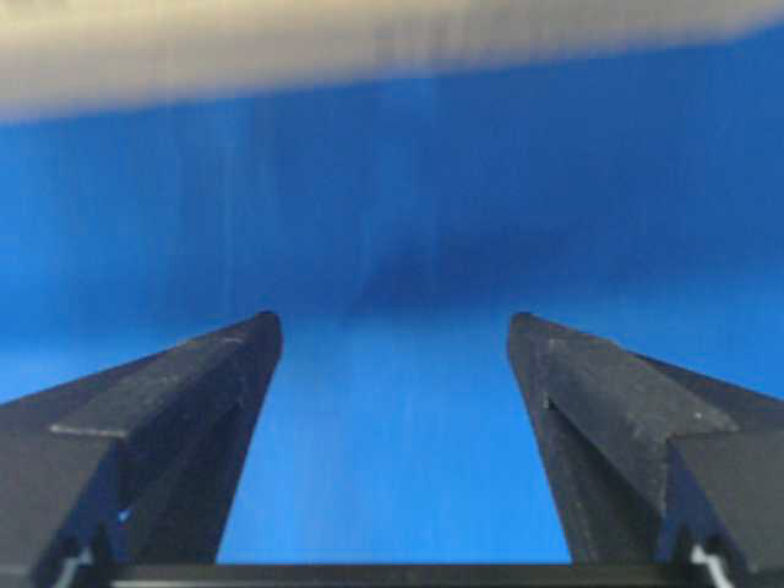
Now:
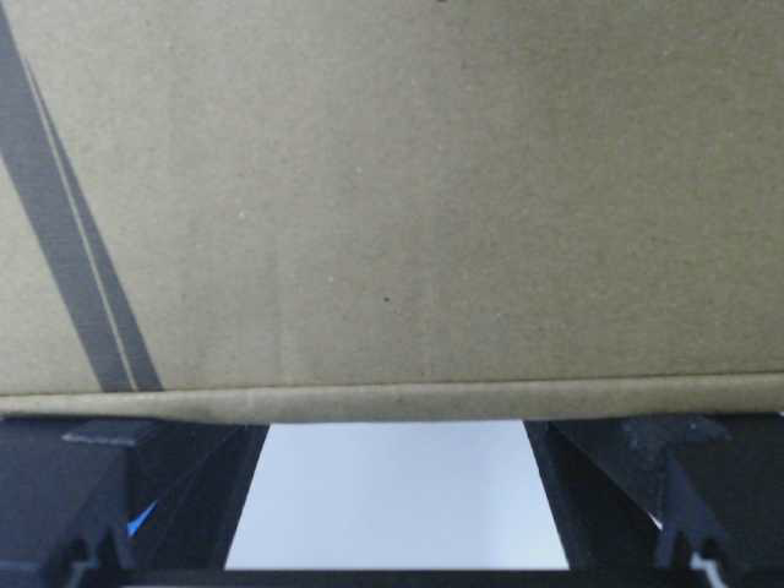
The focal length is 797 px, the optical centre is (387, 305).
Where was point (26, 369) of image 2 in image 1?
out of view
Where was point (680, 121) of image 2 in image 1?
out of view
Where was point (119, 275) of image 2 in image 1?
out of view
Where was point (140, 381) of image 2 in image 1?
out of view
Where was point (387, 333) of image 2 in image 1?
out of view
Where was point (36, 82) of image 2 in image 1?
out of view
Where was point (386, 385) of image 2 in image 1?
out of view
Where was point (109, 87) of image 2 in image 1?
out of view
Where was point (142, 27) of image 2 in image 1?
out of view
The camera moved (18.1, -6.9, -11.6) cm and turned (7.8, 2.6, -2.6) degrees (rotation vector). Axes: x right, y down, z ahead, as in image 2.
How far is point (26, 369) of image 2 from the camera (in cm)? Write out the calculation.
Same point in image 1: out of view, so can't triangulate
Depth by eye: about 10.1 cm
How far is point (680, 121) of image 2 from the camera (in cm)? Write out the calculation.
Same point in image 1: out of view, so can't triangulate
Depth by eye: about 8.4 cm
